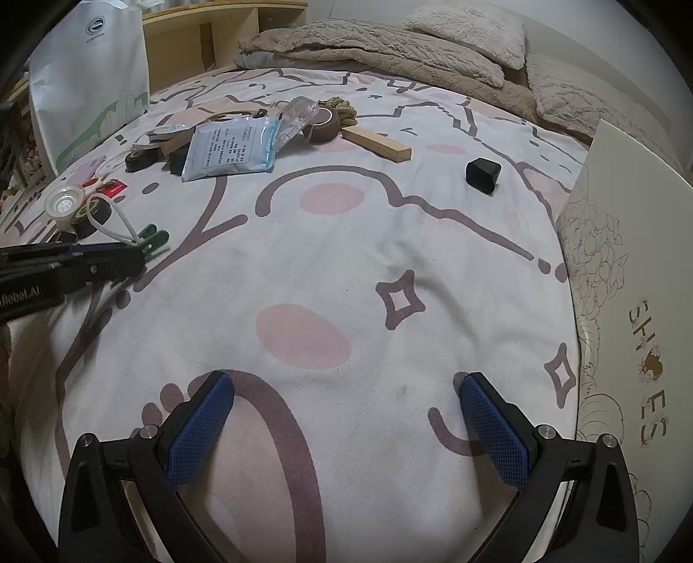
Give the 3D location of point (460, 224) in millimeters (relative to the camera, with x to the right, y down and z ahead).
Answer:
(74, -50, 163)

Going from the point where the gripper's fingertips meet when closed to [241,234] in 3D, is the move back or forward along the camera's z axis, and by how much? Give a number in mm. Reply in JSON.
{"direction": "forward", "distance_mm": 24}

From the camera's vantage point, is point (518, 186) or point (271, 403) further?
point (518, 186)

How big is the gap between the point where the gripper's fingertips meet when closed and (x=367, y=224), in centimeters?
8.7

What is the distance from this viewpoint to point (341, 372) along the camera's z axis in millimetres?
105

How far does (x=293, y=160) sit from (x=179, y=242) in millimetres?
127

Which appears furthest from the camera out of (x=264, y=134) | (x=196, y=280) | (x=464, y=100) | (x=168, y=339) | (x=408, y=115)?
(x=464, y=100)

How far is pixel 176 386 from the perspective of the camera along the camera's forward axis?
9.5 cm

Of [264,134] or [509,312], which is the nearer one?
[509,312]

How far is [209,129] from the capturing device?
0.654ft

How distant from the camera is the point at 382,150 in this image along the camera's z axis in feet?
0.713

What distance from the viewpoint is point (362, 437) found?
0.090m

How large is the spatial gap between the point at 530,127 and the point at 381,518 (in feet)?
1.999

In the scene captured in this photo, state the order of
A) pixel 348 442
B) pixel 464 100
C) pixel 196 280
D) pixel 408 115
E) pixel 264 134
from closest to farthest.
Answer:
pixel 348 442 → pixel 196 280 → pixel 264 134 → pixel 408 115 → pixel 464 100

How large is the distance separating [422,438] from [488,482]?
0.035 meters

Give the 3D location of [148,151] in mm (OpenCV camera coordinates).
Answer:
(-253, -185, 227)

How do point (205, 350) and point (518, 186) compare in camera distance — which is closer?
point (205, 350)

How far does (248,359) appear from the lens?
10.6 centimetres

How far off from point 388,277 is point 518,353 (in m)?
0.077

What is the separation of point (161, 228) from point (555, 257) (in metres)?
0.296

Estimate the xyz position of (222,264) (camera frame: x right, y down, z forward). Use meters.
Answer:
(-0.071, -0.019, 0.138)

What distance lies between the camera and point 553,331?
0.386 ft

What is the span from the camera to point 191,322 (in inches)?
4.52

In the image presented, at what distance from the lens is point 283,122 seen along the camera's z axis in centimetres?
20.8

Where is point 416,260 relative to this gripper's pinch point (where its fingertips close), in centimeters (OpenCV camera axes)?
(3.6, -5.7, 1.2)

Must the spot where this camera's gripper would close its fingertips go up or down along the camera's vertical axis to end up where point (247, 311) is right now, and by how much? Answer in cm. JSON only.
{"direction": "up", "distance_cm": 3.0}

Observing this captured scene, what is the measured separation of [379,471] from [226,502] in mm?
59
